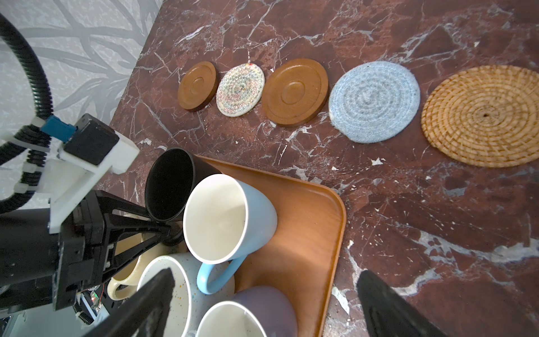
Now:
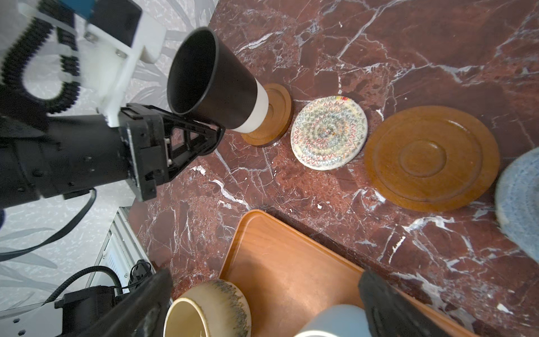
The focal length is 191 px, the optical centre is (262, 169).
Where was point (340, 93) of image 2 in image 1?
[249, 62]
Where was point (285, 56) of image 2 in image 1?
[212, 42]
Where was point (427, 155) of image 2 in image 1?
[296, 90]
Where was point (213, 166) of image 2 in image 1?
[158, 135]
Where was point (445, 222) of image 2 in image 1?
[307, 129]
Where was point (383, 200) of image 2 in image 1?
[275, 125]
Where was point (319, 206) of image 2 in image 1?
[236, 142]
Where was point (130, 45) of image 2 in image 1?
moved
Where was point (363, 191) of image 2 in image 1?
[263, 123]
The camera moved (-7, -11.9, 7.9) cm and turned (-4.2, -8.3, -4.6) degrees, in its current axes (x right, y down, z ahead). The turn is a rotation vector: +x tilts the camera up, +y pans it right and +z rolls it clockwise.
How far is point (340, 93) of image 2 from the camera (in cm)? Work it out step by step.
Match in image 1: (249, 62)
Lens distortion: small, but non-square pixels can throw off triangulation
Depth by eye ≈ 27.8 cm
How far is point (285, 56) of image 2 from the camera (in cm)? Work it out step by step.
Match in image 1: (212, 42)
Lens distortion: small, but non-square pixels can throw off triangulation
Depth by eye ≈ 35.2 cm
